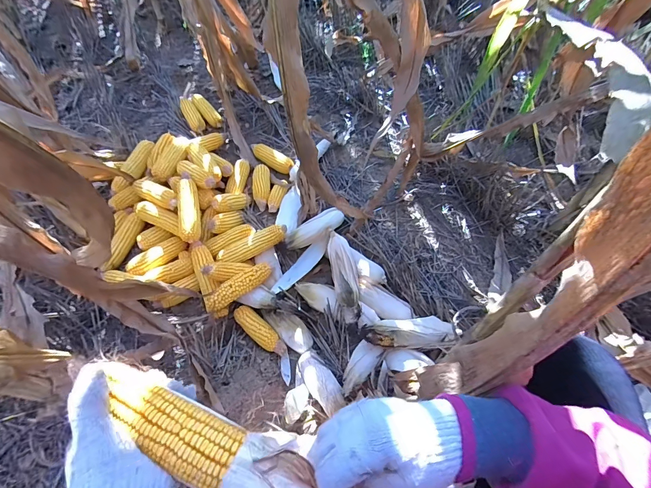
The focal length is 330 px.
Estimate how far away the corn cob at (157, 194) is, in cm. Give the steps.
Opposite edges: (132, 184), (177, 205)
Actual size ≈ 14.1 cm
Size in the image = √((177 − 132)² + (205 − 184)²) = 50 px
Depth = focal length × actual size / size in the image = 330 × 14.1 / 50 = 93.1 cm
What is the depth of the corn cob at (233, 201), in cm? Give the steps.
Opposite edges: (211, 205), (250, 199)
Actual size ≈ 12.2 cm
Size in the image = √((250 − 211)² + (205 − 199)²) = 39 px
Depth = focal length × actual size / size in the image = 330 × 12.2 / 39 = 103.2 cm
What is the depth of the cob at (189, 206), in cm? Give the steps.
Opposite edges: (187, 178), (191, 243)
Actual size ≈ 18.6 cm
Size in the image = √((191 − 187)² + (243 − 178)²) = 65 px
Depth = focal length × actual size / size in the image = 330 × 18.6 / 65 = 94.4 cm
